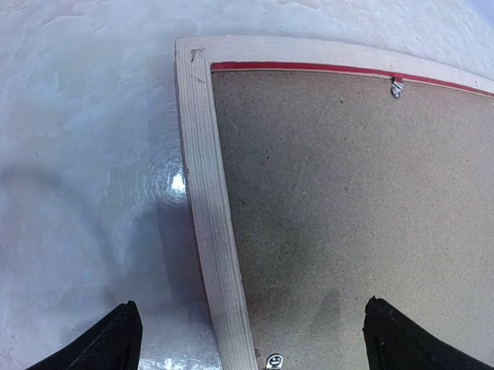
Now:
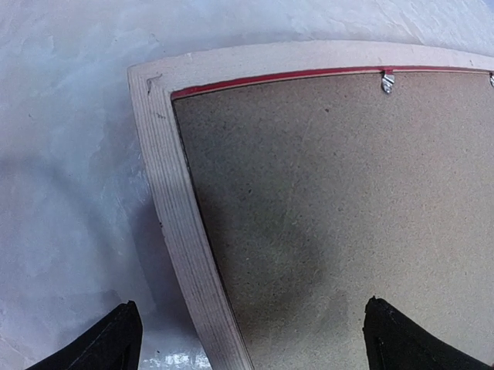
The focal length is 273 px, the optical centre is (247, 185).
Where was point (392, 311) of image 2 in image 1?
on the gripper
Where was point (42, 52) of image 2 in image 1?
[47, 89]
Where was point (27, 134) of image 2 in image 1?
[35, 174]
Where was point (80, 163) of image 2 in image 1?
[88, 207]
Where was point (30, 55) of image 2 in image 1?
[36, 92]
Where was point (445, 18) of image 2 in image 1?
[449, 48]
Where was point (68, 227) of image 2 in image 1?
[78, 266]
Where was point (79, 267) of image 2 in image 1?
[88, 303]
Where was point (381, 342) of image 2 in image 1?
on the gripper
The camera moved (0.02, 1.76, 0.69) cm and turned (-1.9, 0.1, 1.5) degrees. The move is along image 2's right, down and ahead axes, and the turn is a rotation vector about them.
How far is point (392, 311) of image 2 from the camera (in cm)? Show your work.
Match in image 1: it moves with the camera, so can't triangulate
Estimated depth ≈ 7.7 cm
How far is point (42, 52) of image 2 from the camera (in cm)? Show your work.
Match in image 1: (47, 89)
Lens distortion: too large to triangulate
Estimated depth ≈ 10.0 cm
